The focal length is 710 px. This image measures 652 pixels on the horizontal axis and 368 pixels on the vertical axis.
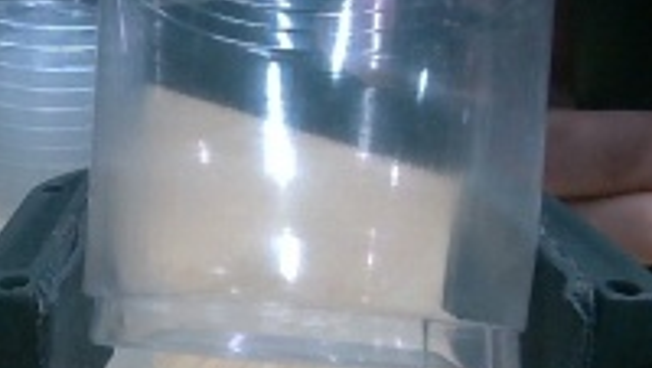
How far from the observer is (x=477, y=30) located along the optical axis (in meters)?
0.076

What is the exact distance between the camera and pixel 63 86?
0.556 ft

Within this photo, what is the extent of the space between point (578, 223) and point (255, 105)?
4.6 centimetres

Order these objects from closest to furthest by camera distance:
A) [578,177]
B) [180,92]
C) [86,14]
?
[180,92] → [578,177] → [86,14]

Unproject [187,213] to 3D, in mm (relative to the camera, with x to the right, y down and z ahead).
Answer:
(-15, 3, 74)

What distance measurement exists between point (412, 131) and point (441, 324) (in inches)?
0.80

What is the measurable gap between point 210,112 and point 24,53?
0.372 ft

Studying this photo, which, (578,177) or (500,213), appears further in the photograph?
(578,177)

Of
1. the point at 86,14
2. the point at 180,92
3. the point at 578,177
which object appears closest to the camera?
the point at 180,92

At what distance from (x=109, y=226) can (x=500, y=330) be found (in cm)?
4.4

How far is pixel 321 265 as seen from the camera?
2.88 inches

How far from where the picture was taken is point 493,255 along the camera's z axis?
0.260 feet

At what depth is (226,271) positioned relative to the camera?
0.073 m

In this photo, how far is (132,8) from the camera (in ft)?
0.246

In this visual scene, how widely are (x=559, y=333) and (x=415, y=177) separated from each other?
0.025m

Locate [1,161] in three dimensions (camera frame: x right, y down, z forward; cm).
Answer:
(-8.4, -0.6, 17.3)

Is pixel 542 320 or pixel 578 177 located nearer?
pixel 542 320

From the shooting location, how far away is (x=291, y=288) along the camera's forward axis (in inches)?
2.86

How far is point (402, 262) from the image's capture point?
0.075m

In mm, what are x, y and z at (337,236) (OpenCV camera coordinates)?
(1, 5, 74)

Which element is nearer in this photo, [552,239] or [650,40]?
[552,239]

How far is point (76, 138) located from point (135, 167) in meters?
0.108

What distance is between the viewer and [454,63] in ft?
0.249
